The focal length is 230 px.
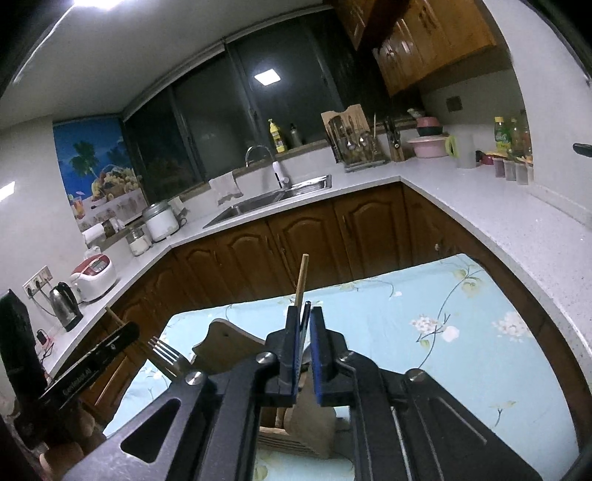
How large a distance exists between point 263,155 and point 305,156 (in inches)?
12.60

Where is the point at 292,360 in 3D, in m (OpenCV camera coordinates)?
(-0.003, 0.039, 0.077)

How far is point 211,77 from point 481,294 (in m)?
2.230

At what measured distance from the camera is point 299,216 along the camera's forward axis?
1.149m

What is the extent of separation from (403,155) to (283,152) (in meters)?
0.822

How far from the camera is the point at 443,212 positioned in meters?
0.589

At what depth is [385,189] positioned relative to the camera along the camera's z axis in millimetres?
1028

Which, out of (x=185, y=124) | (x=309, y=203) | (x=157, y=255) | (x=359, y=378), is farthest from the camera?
(x=185, y=124)

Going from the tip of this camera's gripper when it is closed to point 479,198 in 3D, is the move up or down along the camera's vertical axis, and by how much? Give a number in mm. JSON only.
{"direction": "up", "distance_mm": 197}

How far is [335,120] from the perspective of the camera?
1218 millimetres

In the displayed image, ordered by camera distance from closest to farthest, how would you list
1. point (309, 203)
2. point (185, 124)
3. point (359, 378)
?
point (359, 378) < point (309, 203) < point (185, 124)

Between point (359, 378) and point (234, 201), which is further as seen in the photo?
point (234, 201)

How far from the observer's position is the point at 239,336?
7.43 inches

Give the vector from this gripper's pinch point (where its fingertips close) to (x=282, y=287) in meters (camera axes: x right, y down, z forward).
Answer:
(-0.116, 0.165, 1.246)

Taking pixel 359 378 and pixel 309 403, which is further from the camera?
pixel 309 403

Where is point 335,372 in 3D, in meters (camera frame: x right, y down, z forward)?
(0.012, 0.043, 0.074)

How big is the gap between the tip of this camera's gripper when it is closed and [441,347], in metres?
0.262

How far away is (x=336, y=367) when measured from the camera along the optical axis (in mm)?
75

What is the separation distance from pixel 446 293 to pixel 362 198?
0.800m

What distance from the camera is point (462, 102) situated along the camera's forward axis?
82.2cm

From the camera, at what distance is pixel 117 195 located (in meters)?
1.530

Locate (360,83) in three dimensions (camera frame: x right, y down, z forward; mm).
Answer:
(441, -1276, 1307)

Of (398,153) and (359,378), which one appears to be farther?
(398,153)

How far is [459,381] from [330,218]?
994 mm

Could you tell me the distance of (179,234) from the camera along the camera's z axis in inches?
59.85

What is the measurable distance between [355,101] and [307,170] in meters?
0.663

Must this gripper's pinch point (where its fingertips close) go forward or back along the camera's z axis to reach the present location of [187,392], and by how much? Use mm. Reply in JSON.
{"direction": "back", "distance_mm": 75}
